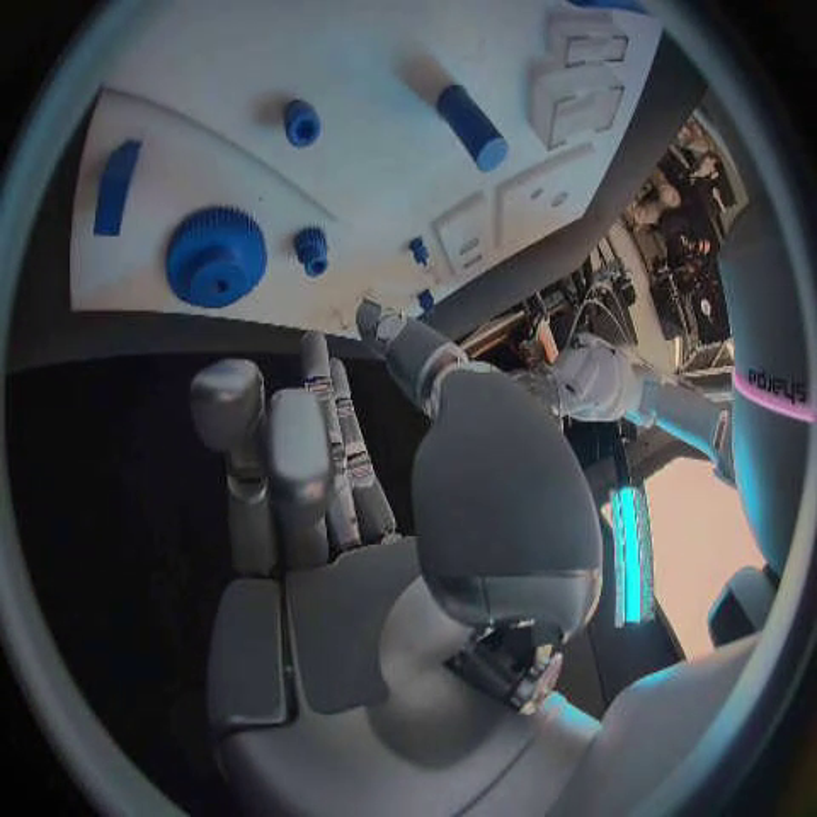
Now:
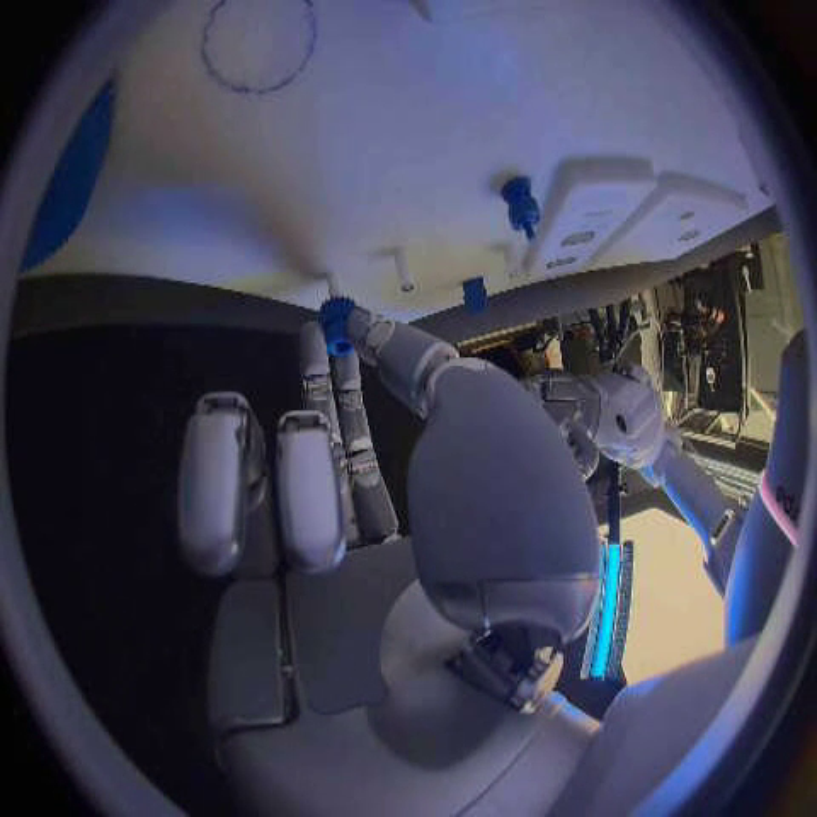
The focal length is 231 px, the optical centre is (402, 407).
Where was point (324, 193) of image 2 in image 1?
[327, 277]
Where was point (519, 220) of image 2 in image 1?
[417, 259]
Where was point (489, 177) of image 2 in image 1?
[399, 245]
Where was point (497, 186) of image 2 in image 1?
[405, 246]
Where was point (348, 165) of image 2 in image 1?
[335, 264]
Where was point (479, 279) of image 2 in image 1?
[426, 292]
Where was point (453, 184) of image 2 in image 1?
[383, 255]
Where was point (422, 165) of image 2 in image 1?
[366, 254]
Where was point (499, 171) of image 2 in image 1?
[402, 241]
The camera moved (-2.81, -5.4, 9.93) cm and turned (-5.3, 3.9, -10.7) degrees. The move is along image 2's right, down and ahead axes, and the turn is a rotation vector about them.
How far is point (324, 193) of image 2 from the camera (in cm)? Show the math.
In image 1: (327, 277)
Lens distortion: too large to triangulate
Depth by eye ≈ 7.2 cm
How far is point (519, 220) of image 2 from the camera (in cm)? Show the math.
In image 1: (417, 259)
Lens distortion: too large to triangulate
Depth by eye ≈ 7.8 cm
